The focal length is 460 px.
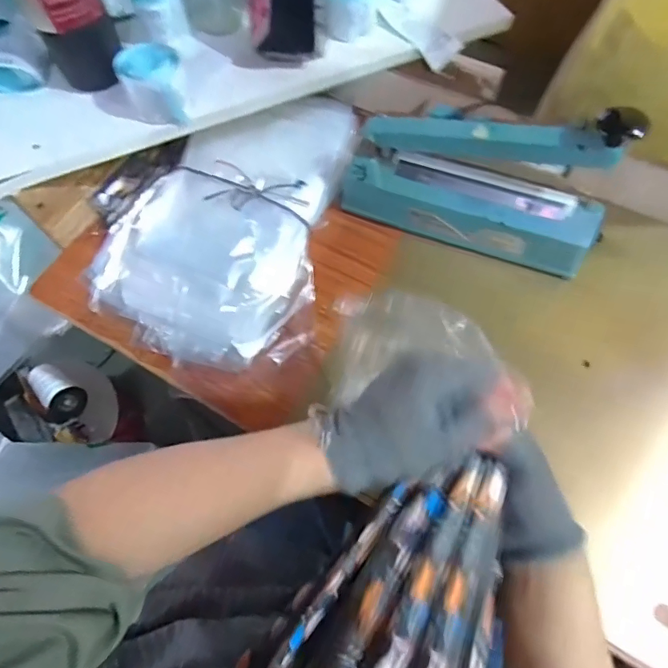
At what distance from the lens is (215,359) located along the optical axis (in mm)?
531

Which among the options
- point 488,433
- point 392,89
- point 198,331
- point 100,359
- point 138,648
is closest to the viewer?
point 488,433

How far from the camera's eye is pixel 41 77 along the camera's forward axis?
55.5cm

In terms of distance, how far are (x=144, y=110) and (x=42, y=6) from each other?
125 millimetres

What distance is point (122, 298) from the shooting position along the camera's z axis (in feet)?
1.86

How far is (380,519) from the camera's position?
1.030 feet

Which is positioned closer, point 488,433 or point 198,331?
point 488,433

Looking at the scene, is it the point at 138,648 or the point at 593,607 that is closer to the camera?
the point at 593,607

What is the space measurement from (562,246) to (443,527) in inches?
14.89

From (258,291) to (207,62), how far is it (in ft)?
0.95

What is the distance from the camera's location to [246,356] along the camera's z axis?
21.01 inches

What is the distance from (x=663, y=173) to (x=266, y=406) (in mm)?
555

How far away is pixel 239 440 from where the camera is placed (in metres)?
0.31

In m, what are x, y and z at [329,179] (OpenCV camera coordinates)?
(-0.006, -0.204, 0.609)

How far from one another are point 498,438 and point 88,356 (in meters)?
1.01

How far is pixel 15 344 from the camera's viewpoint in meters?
0.76

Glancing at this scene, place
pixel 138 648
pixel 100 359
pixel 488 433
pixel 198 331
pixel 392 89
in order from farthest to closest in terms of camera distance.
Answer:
pixel 100 359
pixel 392 89
pixel 198 331
pixel 138 648
pixel 488 433

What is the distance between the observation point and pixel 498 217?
0.53 metres

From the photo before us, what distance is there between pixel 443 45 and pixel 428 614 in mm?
620

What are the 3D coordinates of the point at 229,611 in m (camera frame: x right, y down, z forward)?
(-0.099, 0.262, 0.434)

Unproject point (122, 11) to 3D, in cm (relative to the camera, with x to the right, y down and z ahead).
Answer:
(-29.1, -44.4, 63.3)

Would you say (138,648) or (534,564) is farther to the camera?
(138,648)

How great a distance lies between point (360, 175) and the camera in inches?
22.15
